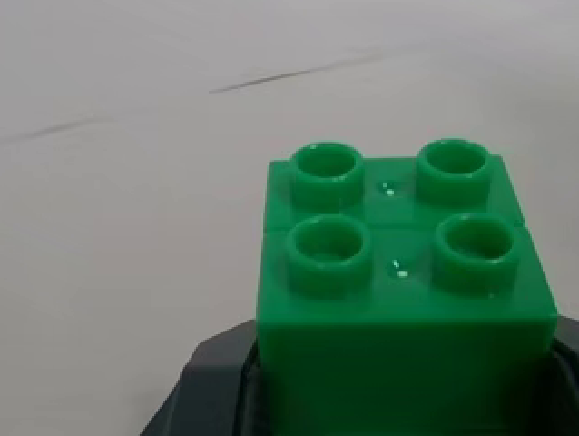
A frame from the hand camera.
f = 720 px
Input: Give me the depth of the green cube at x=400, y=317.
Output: Around 0.075 m
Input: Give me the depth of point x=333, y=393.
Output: Around 0.081 m
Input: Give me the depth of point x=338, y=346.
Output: Around 0.077 m
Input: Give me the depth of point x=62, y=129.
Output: Around 0.249 m
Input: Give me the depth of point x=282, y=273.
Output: Around 0.082 m
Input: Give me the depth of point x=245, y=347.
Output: Around 0.082 m
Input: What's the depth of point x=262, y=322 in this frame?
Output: Around 0.076 m
